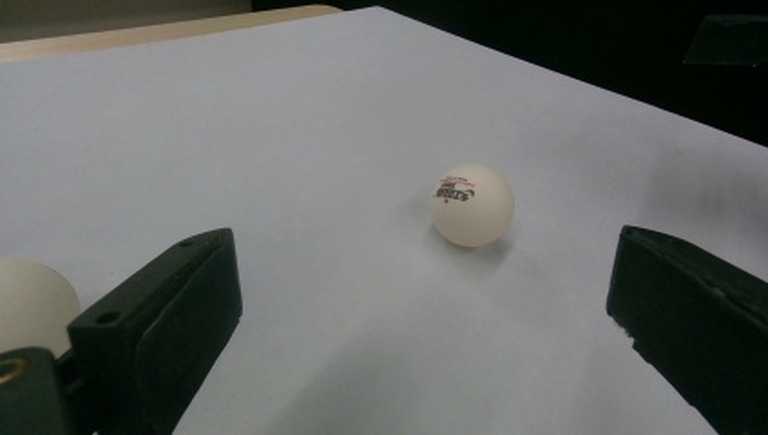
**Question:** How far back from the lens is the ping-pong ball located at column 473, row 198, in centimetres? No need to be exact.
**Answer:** 17 cm

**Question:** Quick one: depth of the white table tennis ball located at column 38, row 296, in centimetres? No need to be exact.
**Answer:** 11 cm

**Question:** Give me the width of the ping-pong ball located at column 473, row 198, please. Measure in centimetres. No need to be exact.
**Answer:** 4 cm

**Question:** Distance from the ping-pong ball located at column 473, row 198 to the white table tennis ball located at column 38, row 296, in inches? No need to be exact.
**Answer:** 6 in

